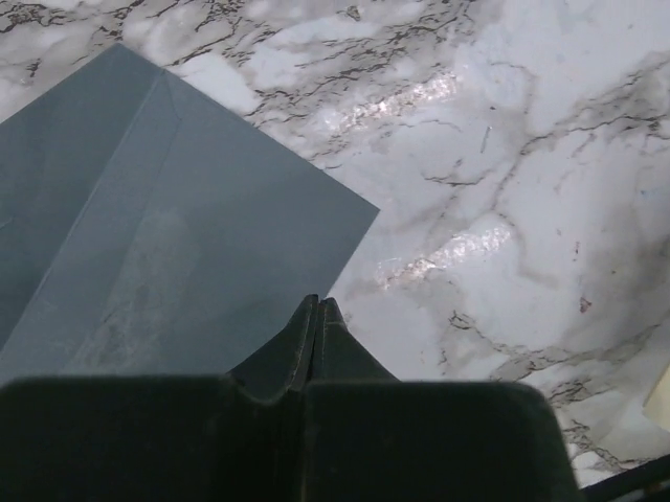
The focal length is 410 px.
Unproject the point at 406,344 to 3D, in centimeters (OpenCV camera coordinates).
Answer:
(3.4, 4.4, 20.3)

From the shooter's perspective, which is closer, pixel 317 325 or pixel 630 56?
pixel 317 325

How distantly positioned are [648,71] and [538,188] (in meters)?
0.078

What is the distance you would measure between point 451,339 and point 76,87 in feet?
0.662

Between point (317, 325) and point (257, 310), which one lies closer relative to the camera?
point (317, 325)

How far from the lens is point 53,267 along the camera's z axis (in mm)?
175

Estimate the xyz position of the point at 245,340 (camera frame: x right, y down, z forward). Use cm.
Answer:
(-4.3, 3.9, 19.1)

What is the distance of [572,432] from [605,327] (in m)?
0.062

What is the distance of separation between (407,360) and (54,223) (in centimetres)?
17.2

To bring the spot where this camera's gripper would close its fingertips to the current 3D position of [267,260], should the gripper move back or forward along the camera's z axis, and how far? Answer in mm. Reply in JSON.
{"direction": "forward", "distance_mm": 37}

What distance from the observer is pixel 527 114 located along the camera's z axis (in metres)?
0.193

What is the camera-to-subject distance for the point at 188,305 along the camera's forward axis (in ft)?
0.607

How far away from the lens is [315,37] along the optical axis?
0.573 ft

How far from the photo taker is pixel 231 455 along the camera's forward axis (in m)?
0.039

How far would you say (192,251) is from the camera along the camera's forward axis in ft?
0.595

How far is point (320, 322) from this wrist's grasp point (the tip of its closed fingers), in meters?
0.034

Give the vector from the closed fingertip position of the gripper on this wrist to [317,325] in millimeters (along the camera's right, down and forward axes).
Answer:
(1, 0, -37)

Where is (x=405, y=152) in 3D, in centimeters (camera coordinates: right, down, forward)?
(3.1, -4.8, 18.8)

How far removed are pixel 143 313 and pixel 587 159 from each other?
22.4 cm

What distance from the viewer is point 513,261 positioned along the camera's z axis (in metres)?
0.204

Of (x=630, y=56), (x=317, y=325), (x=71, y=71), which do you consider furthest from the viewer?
(x=630, y=56)

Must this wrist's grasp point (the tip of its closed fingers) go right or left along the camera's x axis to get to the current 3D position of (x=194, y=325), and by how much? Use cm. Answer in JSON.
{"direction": "left", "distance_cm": 5.9}

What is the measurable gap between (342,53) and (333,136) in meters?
0.035

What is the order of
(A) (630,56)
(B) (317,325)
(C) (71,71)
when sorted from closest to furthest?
(B) (317,325)
(C) (71,71)
(A) (630,56)

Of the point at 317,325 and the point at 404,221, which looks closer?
the point at 317,325

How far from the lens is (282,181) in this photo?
0.596ft

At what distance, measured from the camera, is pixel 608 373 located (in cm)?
22.3
